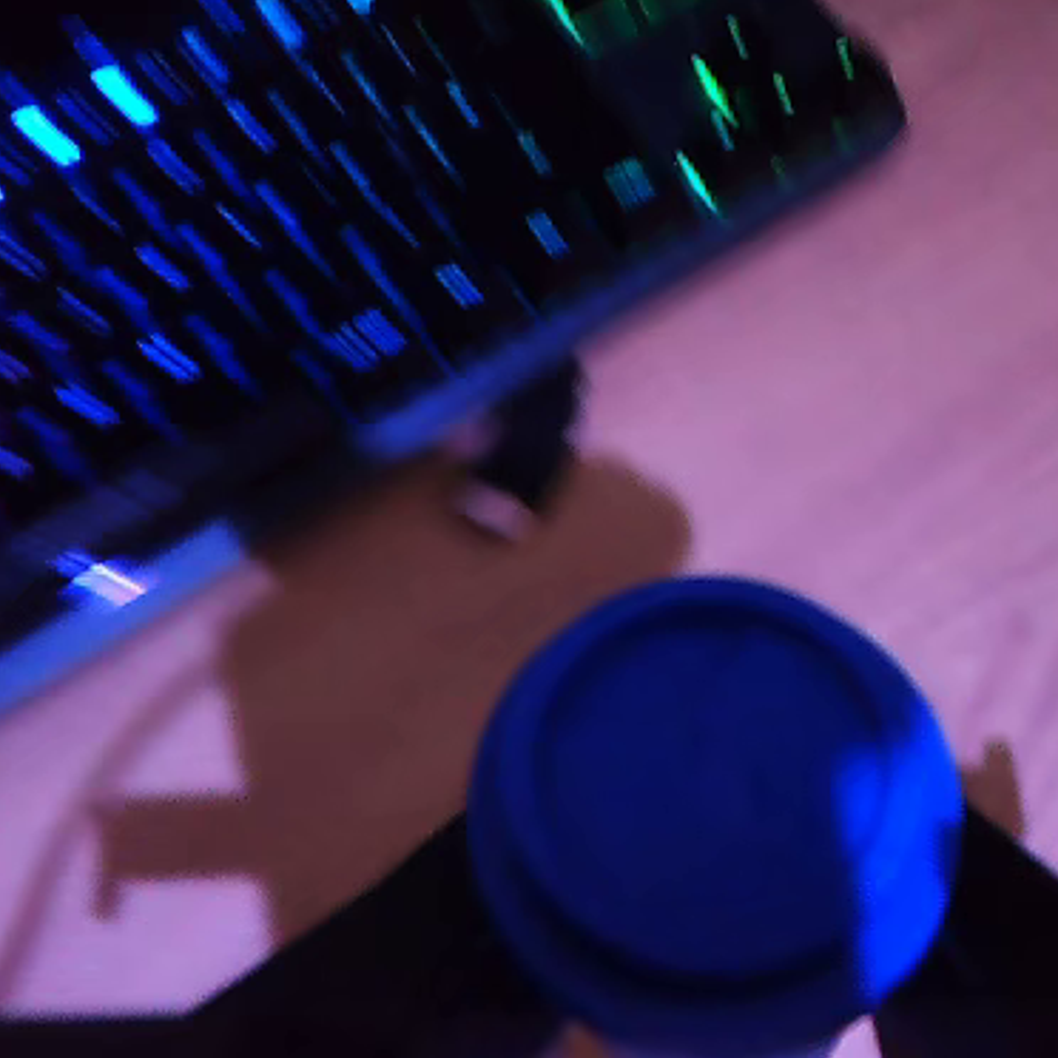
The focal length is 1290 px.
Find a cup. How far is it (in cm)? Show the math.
Location: (715, 811)
Endpoints: (538, 652), (890, 992)
Size in the image = sqrt((890 - 538)^2 + (992 - 652)^2) = 489 px
Actual size: about 2.9 cm
Depth = focal length * actual size / size in the image = 1290 * 2.9 / 489 = 7.7 cm
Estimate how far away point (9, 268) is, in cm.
28.9
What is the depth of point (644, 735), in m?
0.079
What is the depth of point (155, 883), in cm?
26.9
